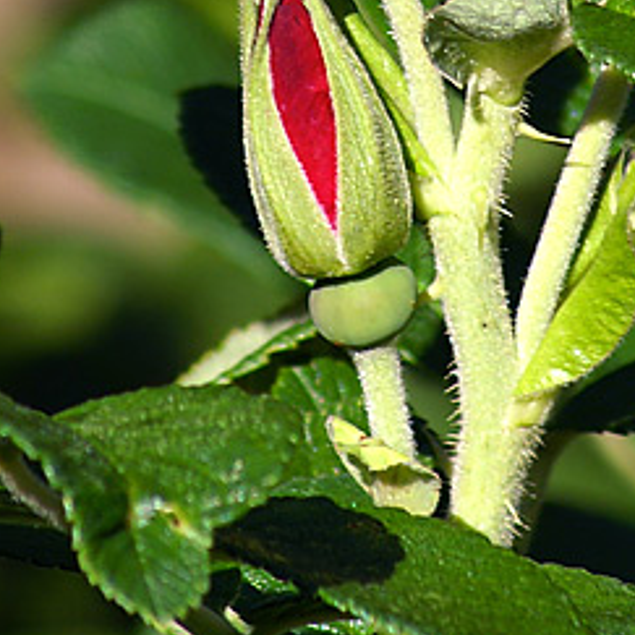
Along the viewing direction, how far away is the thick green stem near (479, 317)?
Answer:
around 299 mm
